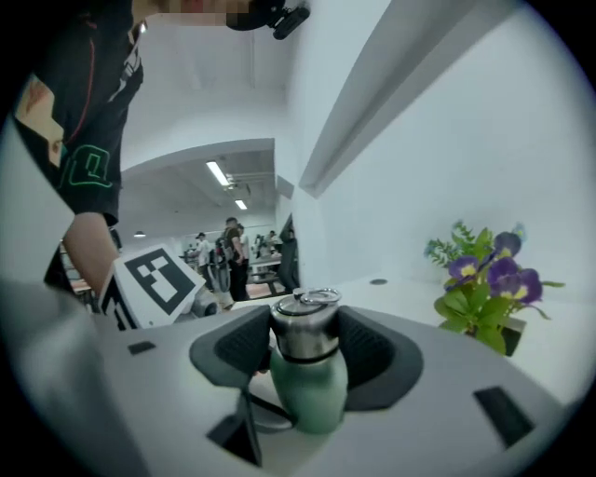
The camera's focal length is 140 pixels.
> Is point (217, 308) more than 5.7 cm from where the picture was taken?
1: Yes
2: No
1
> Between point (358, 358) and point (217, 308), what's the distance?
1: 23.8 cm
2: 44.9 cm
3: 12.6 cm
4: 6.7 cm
3
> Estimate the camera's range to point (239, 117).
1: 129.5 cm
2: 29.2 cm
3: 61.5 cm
1
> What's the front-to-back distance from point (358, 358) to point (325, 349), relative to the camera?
2.2 cm
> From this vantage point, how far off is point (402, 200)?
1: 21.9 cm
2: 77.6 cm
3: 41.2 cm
3
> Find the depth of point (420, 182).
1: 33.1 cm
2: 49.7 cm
1
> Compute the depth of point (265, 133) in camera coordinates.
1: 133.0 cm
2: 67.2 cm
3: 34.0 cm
1
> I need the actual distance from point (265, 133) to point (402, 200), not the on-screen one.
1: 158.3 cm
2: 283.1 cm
1
